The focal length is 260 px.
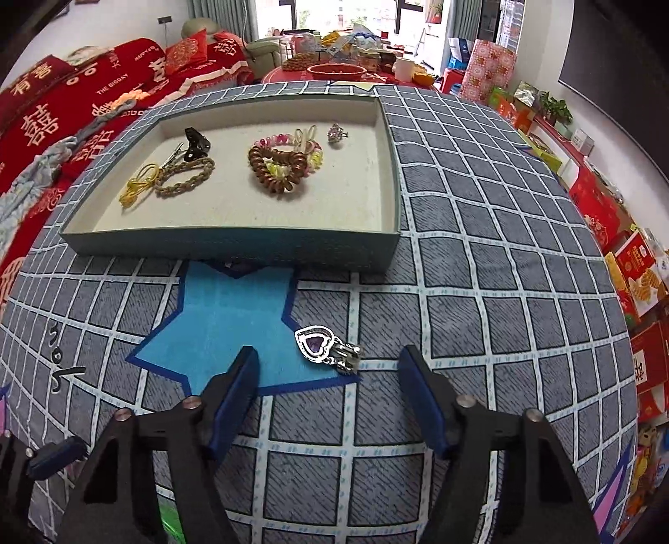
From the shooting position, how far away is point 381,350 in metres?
0.126

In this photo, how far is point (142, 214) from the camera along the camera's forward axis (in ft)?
0.588

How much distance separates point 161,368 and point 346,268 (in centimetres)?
12.2

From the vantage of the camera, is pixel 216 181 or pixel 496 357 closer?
pixel 496 357

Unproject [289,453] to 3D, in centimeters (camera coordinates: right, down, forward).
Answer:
(-1.7, 7.7, 10.0)

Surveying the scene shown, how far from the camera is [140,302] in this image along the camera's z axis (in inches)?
5.50

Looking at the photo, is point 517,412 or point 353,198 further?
point 353,198

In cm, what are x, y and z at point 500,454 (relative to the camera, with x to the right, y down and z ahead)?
(9.2, 8.9, 9.1)

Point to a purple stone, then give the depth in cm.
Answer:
[318, 344], 12.5 cm

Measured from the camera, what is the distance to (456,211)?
175 millimetres

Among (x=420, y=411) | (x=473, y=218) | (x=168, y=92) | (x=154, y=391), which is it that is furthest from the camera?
(x=168, y=92)

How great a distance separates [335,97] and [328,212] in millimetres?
164

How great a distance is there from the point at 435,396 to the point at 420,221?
0.129m

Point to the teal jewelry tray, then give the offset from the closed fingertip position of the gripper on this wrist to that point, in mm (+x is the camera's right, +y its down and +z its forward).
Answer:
[234,246], offset (-52, -59, 6)

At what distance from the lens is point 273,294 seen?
0.142 metres

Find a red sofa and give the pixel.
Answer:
[62, 104]

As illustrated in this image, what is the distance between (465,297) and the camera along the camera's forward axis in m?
0.140

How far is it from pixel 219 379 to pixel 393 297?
97 millimetres

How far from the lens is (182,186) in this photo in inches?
7.25

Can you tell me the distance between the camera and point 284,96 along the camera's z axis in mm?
228
